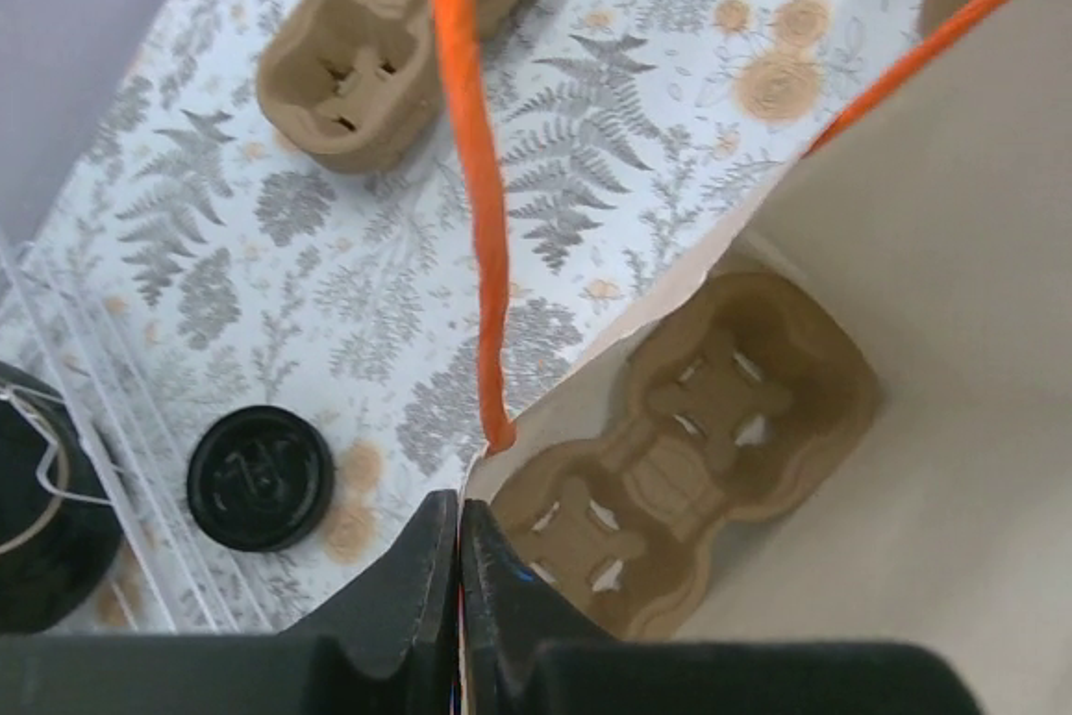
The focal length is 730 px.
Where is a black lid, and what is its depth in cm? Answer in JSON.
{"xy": [263, 469], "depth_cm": 45.5}
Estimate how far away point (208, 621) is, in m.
0.46
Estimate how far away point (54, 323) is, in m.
0.56
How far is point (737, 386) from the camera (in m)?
0.37
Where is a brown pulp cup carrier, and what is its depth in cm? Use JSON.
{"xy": [748, 395], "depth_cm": 36.9}
